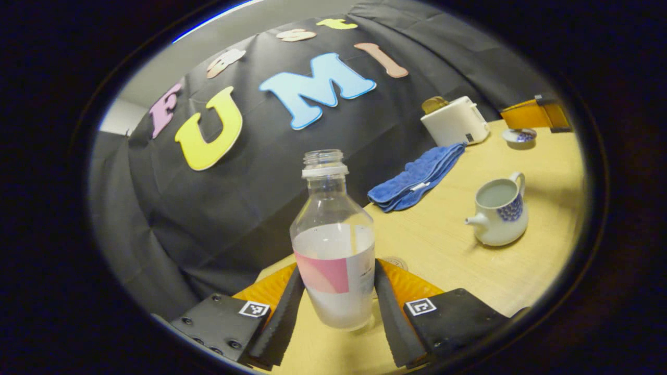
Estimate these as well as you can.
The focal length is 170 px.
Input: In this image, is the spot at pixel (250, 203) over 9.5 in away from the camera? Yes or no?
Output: Yes
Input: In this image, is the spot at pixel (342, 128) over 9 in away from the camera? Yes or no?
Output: Yes
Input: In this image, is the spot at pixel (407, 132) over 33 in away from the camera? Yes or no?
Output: No
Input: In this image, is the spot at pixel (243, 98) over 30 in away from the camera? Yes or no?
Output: No
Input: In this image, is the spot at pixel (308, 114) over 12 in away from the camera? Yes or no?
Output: Yes
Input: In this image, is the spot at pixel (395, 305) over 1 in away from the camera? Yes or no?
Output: Yes
